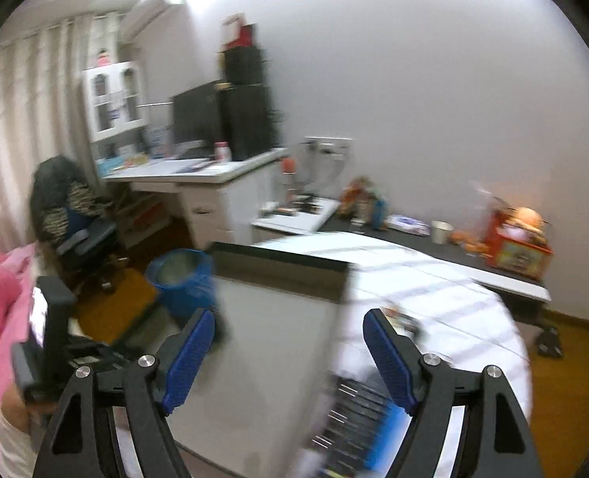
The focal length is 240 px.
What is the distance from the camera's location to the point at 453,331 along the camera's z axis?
261 millimetres

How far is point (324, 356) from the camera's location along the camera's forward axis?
0.259 meters

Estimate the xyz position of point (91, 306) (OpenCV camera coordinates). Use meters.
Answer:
(-1.449, 0.464, 1.234)

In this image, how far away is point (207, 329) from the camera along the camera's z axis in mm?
99

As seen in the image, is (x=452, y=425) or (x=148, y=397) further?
(x=452, y=425)

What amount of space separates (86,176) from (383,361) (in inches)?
91.59

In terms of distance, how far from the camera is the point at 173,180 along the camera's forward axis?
105.8 centimetres

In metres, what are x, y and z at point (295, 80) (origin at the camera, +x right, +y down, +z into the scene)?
(0.013, -0.828, 1.072)

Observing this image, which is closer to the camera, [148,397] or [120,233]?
[148,397]

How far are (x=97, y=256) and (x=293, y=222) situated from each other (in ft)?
4.670

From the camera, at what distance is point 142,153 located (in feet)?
5.662

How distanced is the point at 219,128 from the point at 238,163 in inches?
8.62

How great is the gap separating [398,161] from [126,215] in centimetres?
220.6

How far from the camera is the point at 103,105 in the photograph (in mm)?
1327

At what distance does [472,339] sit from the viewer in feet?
0.794

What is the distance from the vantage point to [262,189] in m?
1.193

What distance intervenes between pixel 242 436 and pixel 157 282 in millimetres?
184

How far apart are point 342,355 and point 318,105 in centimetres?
117.2

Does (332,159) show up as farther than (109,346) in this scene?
Yes

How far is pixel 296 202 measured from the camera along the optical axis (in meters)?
1.251

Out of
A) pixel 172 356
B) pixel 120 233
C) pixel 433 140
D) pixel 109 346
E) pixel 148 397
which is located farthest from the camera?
pixel 120 233

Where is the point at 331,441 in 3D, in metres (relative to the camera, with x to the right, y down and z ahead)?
(0.036, 0.185, 0.163)

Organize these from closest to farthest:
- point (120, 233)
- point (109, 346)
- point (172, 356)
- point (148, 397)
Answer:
point (148, 397)
point (172, 356)
point (109, 346)
point (120, 233)
